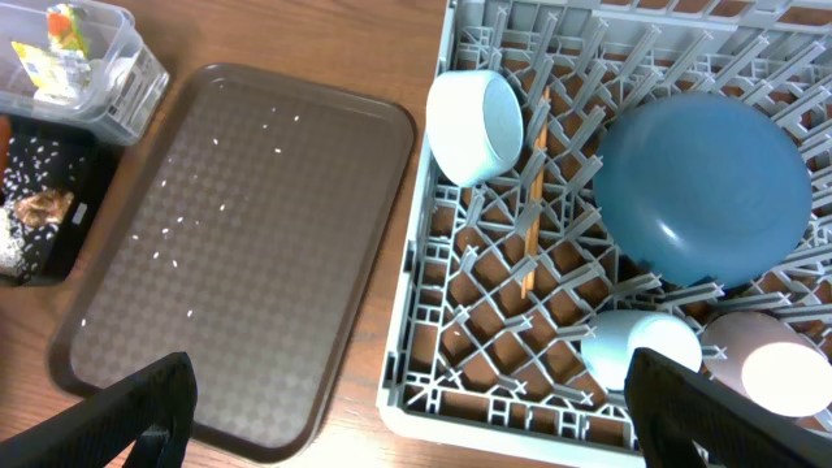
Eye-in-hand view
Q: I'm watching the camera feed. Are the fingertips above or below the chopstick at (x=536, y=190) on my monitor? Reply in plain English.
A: The fingertips appear below the chopstick at (x=536, y=190) in the photo.
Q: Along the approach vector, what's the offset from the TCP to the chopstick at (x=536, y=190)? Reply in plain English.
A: In the pointing direction, the distance still to close between the jaws and the chopstick at (x=536, y=190) is 361 millimetres.
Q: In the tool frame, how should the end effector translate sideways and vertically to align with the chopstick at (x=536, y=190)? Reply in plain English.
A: The alignment correction needed for the chopstick at (x=536, y=190) in the tool frame is 131 millimetres to the right and 76 millimetres down.
